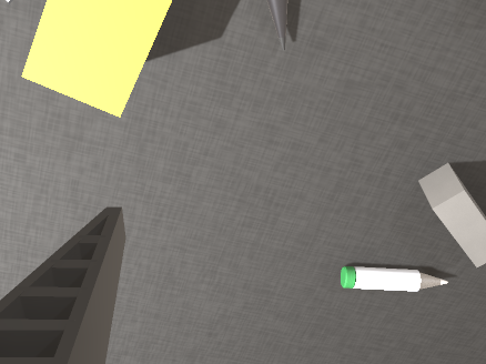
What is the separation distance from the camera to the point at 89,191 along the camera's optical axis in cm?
44.0

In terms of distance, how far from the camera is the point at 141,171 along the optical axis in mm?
433

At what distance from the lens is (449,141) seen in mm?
430

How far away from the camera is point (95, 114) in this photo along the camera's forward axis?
40.6 centimetres

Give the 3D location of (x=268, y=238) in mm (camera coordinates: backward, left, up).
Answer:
(-472, -19, -44)

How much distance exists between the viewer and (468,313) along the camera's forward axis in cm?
52.9

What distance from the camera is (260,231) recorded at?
0.468 m

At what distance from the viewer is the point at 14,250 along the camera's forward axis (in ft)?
1.534

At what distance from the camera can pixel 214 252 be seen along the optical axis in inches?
18.80

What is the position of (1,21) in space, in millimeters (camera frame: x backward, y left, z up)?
(-369, 145, 96)

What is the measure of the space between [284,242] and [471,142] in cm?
15.4

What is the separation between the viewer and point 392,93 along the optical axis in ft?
1.337

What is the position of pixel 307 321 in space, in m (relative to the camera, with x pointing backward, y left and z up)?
(-0.526, -0.056, -0.120)
